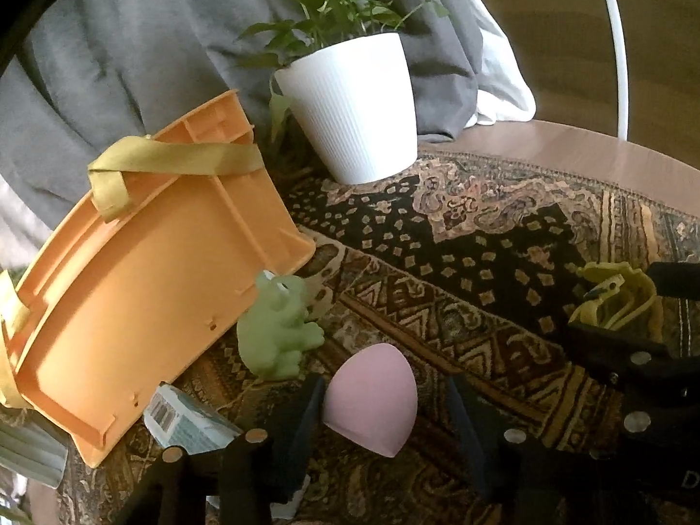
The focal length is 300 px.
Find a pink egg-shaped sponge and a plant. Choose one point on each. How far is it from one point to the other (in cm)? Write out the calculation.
Pink egg-shaped sponge: pixel (372, 397), depth ≈ 10.4 cm
Plant: pixel (356, 105), depth ≈ 23.3 cm
Offset across the image ≈ 22.0 cm
Depth offset = 23.3 − 10.4 = 12.9 cm
Distance = √(offset across the image² + depth offset²) = √(22.0² + 12.9²) = 25.5 cm
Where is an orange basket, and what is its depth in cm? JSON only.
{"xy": [146, 285], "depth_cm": 14.5}
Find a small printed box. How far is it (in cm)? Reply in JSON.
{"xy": [187, 418], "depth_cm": 9.2}
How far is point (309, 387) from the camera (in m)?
0.103
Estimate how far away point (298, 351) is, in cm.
16.2
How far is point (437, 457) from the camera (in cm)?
10.9
